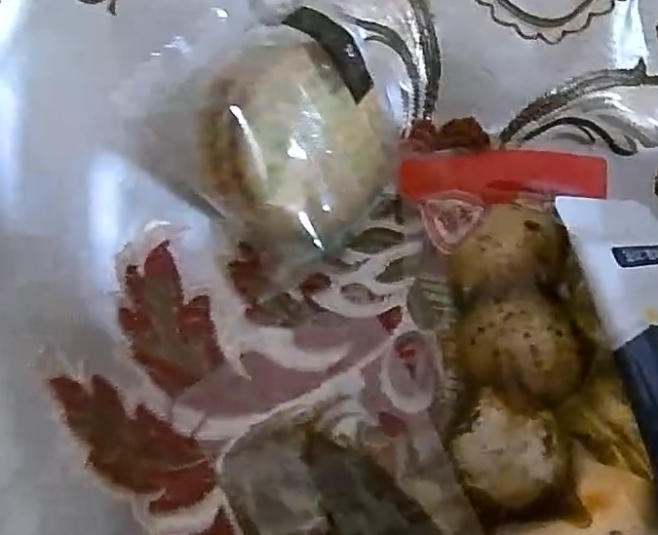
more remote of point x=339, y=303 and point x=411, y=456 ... Point x=339, y=303.
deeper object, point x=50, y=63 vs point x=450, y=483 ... Point x=50, y=63.
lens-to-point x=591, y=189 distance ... 0.193m.
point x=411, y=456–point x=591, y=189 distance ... 0.093m.
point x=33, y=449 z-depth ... 0.142m.
